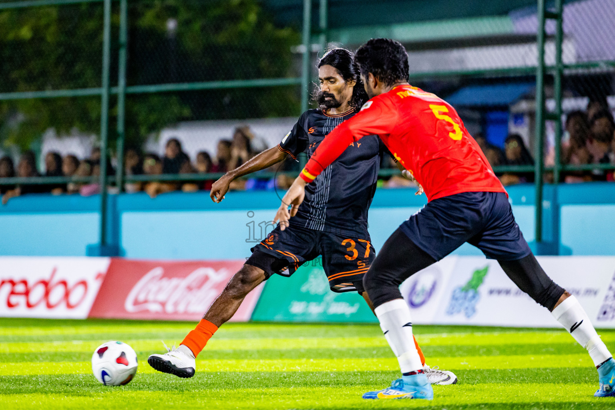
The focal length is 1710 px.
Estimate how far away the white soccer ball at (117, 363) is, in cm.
1050.0
